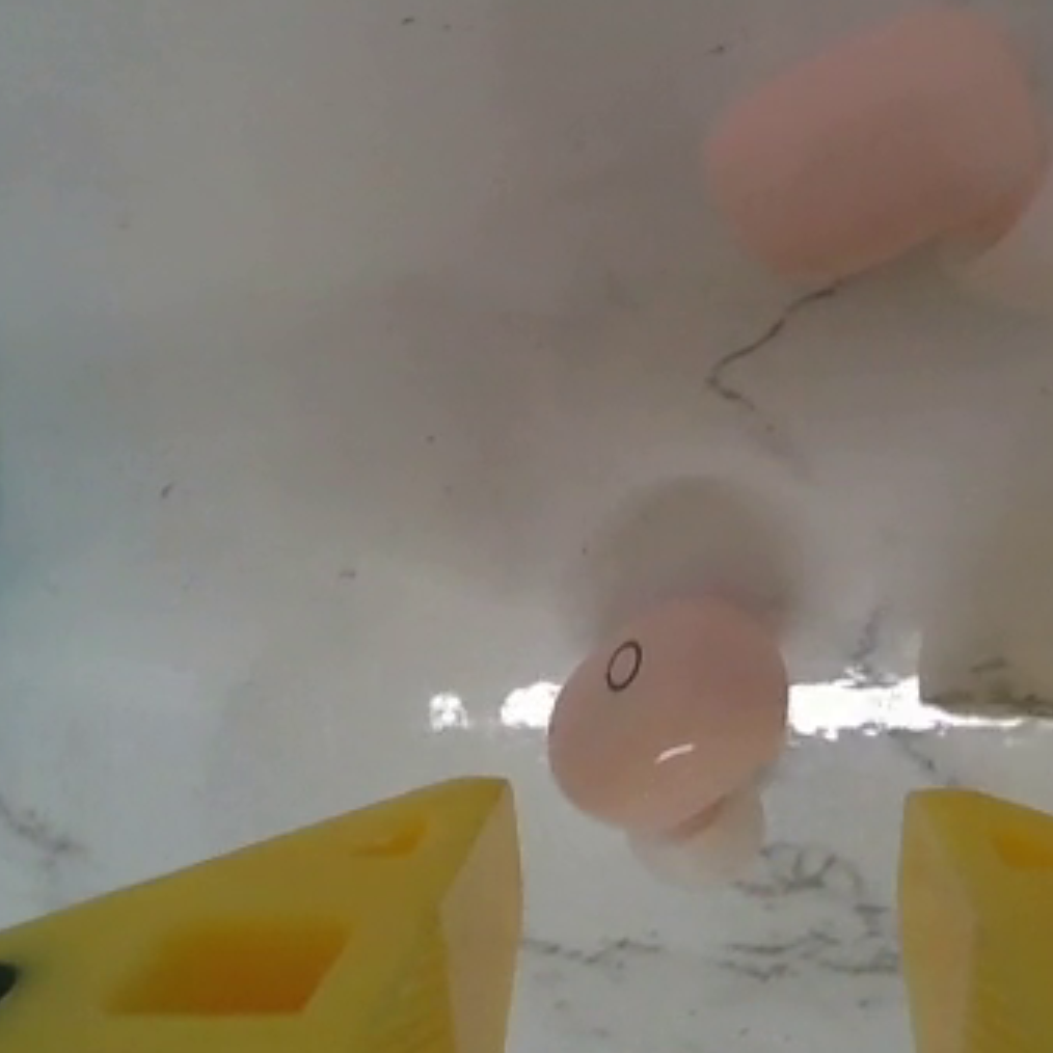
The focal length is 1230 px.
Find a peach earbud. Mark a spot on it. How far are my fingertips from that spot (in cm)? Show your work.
Where the fingertips would meet: pixel (709, 838), depth ≈ 9.3 cm
Peach earbud: pixel (901, 141), depth ≈ 7.5 cm
Ahead = object depth − fingertip depth = 7.5 − 9.3 = -1.8 cm
Right of the fingertips ≈ 1.2 cm
Down from the fingertips ≈ -5.0 cm
Straight-line distance = √(ahead² + right² + down²) = √((-1.8)² + 1.2² + (-5.0)²) = 5.4 cm
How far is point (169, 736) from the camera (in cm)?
12.5
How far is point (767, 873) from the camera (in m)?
0.114
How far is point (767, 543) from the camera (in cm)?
10.1
